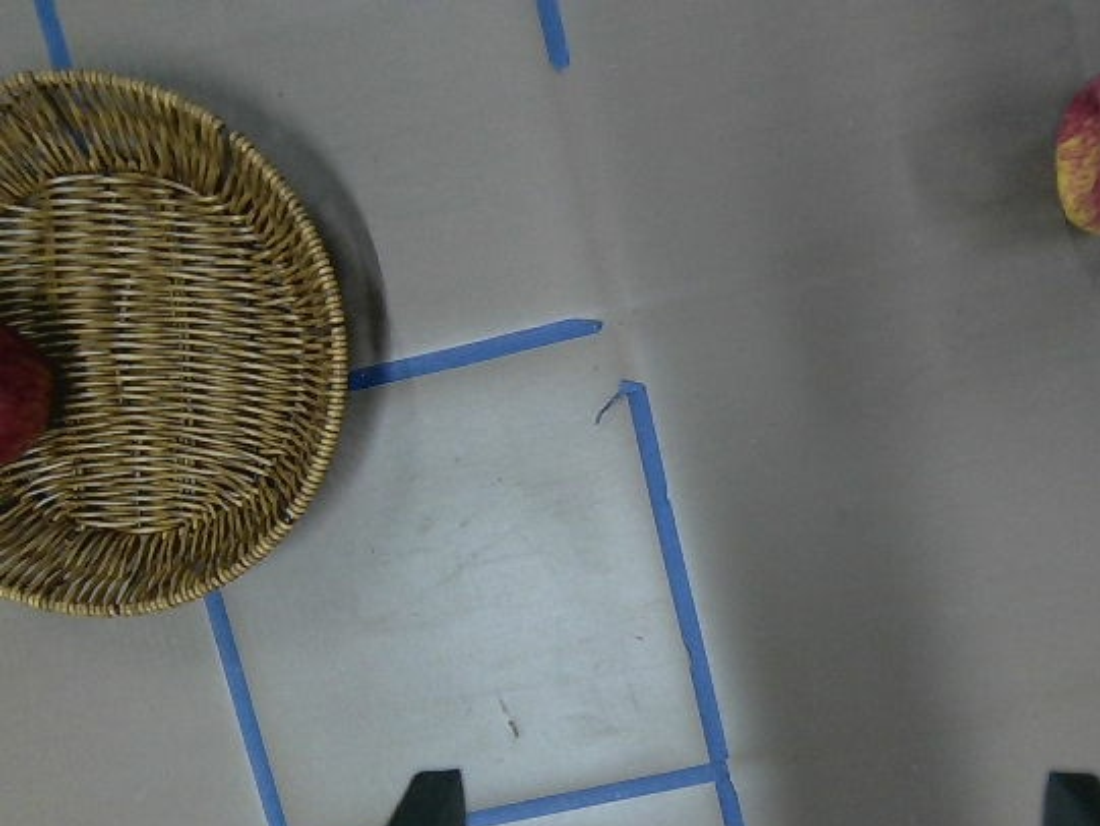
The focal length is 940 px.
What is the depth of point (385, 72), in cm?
45.5
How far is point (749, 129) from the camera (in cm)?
45.2
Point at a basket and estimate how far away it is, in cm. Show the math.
Position in the image: (169, 275)
Endpoints: (173, 94), (173, 605)
Size in pixels = 605 - 94 = 511 px
Real size: about 23.6 cm
Distance from the camera = focal length * real size / size in pixels = 940 * 23.6 / 511 = 43.4 cm
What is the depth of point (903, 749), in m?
0.48
